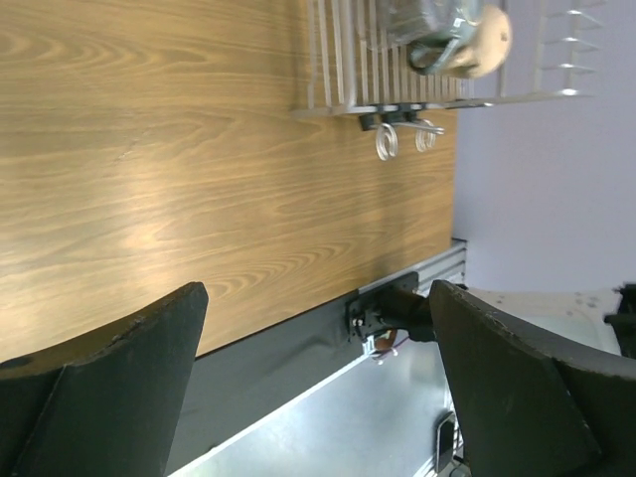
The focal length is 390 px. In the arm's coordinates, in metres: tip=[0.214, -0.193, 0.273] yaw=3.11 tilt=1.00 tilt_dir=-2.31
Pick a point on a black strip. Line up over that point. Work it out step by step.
Black strip: at (258, 368)
Where the gripper would land: (100, 217)
Offset right in the picture ~ 0.161 m
Offset up in the picture ~ -0.207 m
Picture right, in the arm's axes = (cos(yaw), sin(yaw)) = (cos(3.11), sin(3.11)) = (-1.000, 0.032)
Picture up, in the arm's axes = (-sin(yaw), cos(yaw)) = (-0.032, -1.000)
Move = offset right * picture right + offset up * picture up = 0.161 * (-1.000, 0.032) + (-0.207) * (-0.032, -1.000) = (-0.154, 0.212) m
Target = tip + move = (0.214, -0.193) + (-0.154, 0.212) = (0.060, 0.019) m
Length of the move = sqrt((-0.154)**2 + 0.212**2) = 0.262 m
Lined up to begin with (within 0.02 m)? 0.262 >= 0.02, so no
